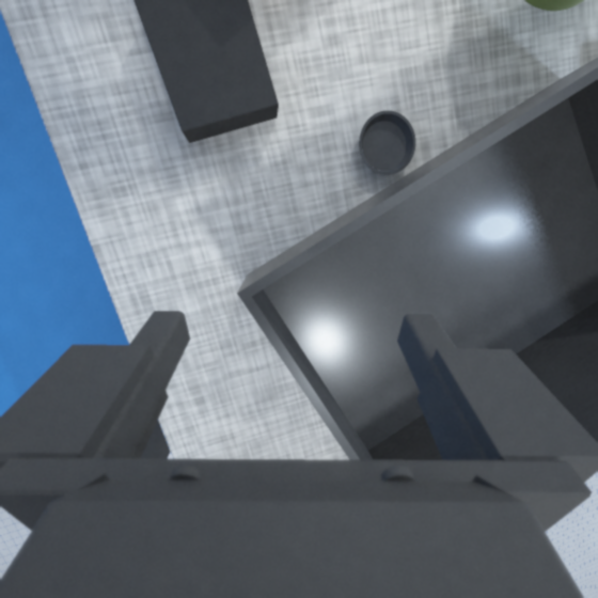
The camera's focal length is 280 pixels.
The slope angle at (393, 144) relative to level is 0 degrees.
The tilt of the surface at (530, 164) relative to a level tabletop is 0 degrees.
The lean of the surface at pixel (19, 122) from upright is 0 degrees.
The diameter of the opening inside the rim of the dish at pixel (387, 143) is 55 millimeters.
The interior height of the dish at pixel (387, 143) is 8 millimeters.
